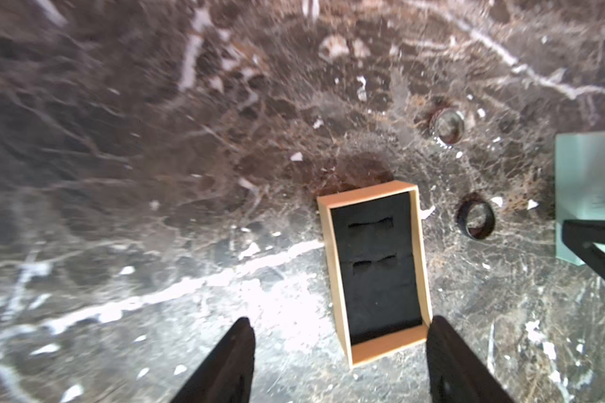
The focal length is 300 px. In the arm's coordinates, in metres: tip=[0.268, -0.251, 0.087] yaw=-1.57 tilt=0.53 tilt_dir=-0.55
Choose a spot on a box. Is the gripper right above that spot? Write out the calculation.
Box: at (371, 222)
Spot straight below the gripper: (298, 258)
Offset right in the image ≈ 0.035 m
Offset up in the image ≈ 0.020 m
Image right, in the arm's axes = (cos(yaw), sin(yaw)) = (cos(-1.57), sin(-1.57)) = (0.001, -1.000)
Image up, in the arm's axes = (-sin(yaw), cos(yaw)) = (1.000, 0.001)
Move = offset right × image right + offset up × image up = 0.035 × (0.001, -1.000) + 0.020 × (1.000, 0.001) = (0.020, -0.035) m
Goal = tip + move = (0.268, -0.251) + (0.020, -0.035) = (0.288, -0.286) m
Distance to move = √(0.020² + (-0.035)²) = 0.040 m
Lined up (within 0.02 m)? 0.040 ≥ 0.02, so no
